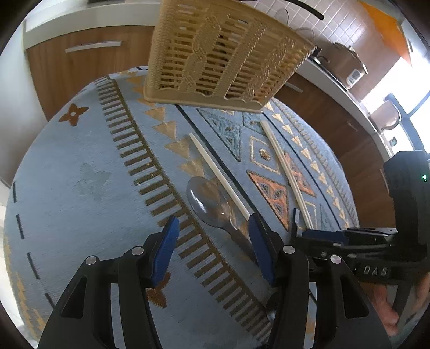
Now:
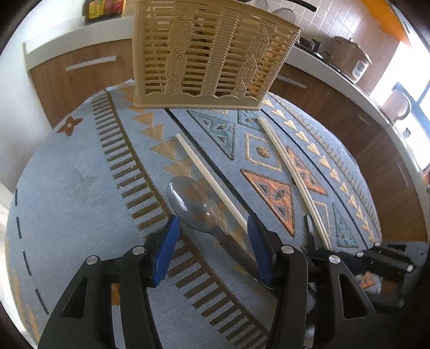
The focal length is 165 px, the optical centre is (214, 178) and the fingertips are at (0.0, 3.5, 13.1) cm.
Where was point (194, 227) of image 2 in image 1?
[209, 223]
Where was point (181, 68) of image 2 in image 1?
[199, 68]
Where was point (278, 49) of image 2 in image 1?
[290, 62]
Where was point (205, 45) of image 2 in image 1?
[227, 50]
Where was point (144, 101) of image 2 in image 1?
[156, 95]
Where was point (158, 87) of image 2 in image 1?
[172, 83]
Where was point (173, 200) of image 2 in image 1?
[190, 198]
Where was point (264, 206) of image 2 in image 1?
[265, 204]
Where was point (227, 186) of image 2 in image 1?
[235, 185]
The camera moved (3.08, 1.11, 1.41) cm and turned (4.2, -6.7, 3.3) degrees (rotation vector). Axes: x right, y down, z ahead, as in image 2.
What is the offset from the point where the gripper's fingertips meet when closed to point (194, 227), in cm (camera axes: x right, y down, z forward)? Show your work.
In image 1: (209, 223)
Lens distortion: small
Corrected for the turn = (209, 223) rotated by (-4.2, 6.7, -3.3) degrees = (231, 236)
Shift in x = 231 - 194 = 37 px
Pixels from centre = 231 - 214 = 17 px
Depth = (focal length * move right - pixels from centre * move ahead) / shift = (165 * 3.08 - 17 * 1.41) / 37 = (508.2 - 23.97) / 37 = 484.23 / 37 = 13.1 cm
Right of the camera ~ -1.7 cm
Down from the camera ~ 4.0 cm
From the fingertips = (right, down, depth) - fingertips = (-1.7, 4.0, 13.1) - (0.0, 3.5, 13.1) = (-1.7, 0.5, 0.0) cm
Between the fingers? yes
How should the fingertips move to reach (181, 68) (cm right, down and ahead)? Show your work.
In image 1: (199, 68)
Lens distortion: too large to triangulate
Depth ~ 14.5 cm
Right of the camera ~ -3.6 cm
Down from the camera ~ -11.7 cm
From the fingertips = (right, down, depth) - fingertips = (-3.6, -11.7, 14.5) - (0.0, 3.5, 13.1) = (-3.6, -15.2, 1.4) cm
Between the fingers? no
